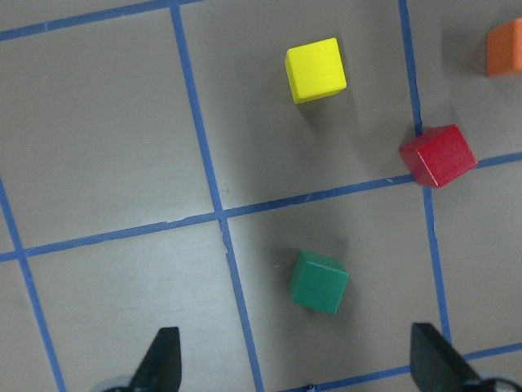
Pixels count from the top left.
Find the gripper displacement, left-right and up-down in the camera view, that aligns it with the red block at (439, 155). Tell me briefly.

The offset is 16.6 cm right and 7.6 cm up.

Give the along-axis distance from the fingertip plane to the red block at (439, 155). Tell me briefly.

23.1 cm or so.

